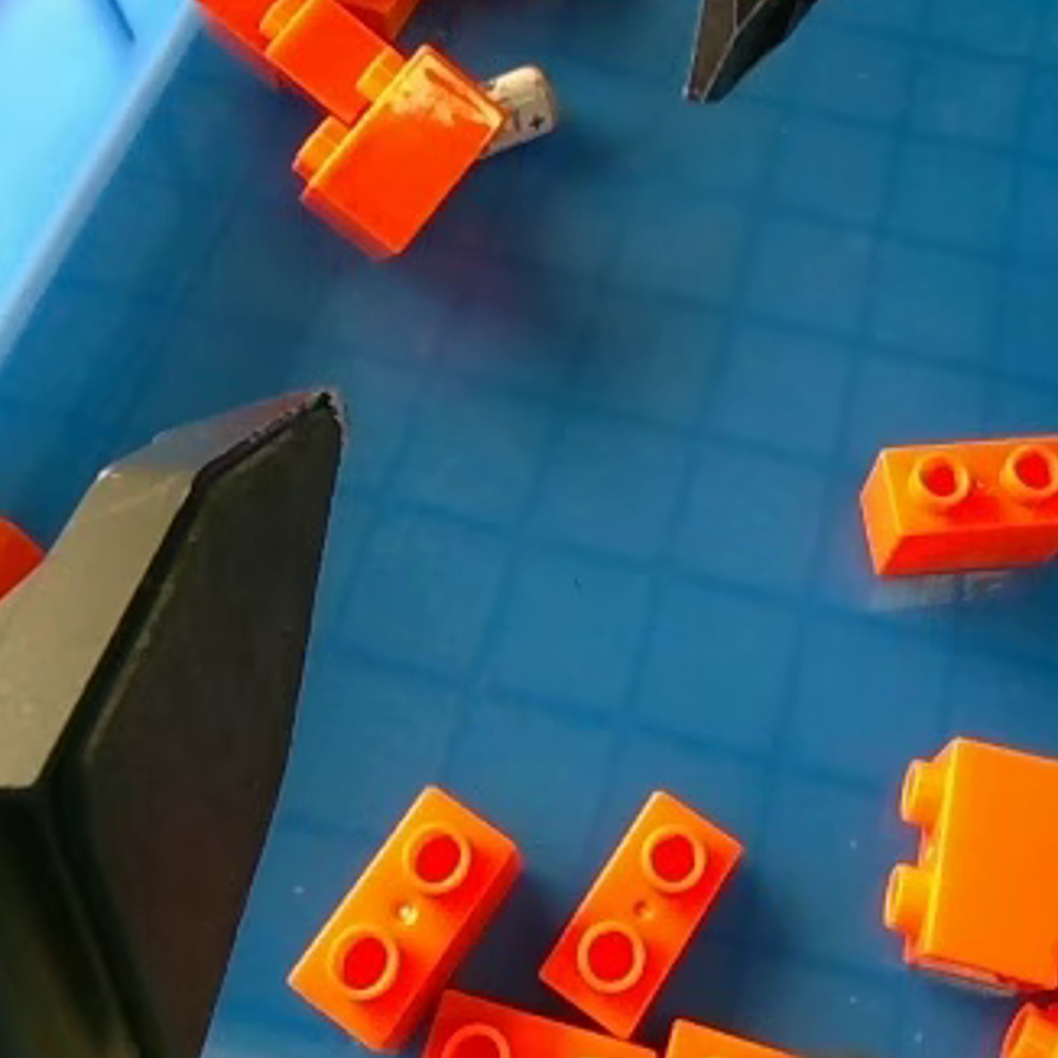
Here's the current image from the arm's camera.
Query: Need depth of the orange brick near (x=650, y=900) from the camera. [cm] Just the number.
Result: 16.7
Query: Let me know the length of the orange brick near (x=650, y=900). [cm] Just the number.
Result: 2.8
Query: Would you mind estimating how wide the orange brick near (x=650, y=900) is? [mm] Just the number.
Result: 14
